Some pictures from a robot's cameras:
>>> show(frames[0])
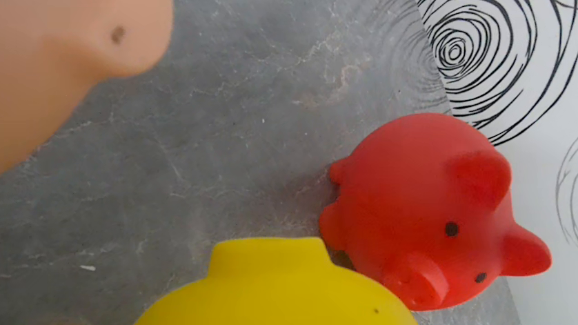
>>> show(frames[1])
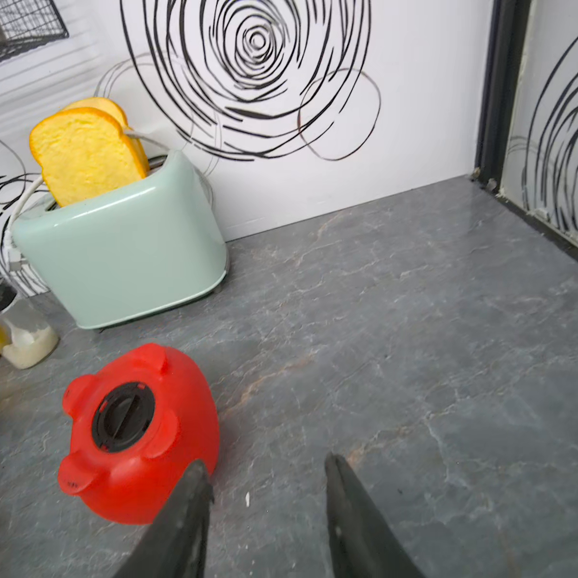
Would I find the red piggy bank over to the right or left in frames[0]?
Right
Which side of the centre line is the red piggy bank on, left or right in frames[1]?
Left
